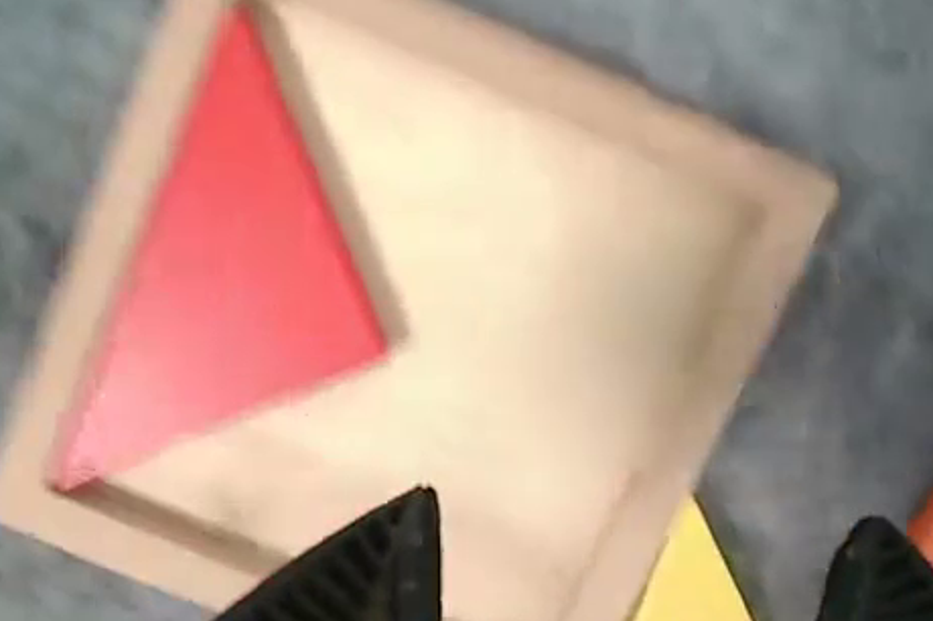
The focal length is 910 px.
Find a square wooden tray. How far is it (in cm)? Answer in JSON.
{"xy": [581, 252], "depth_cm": 17.5}
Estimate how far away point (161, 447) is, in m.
0.179
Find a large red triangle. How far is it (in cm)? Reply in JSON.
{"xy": [244, 303], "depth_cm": 17.3}
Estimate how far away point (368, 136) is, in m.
0.171
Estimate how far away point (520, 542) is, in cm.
18.4
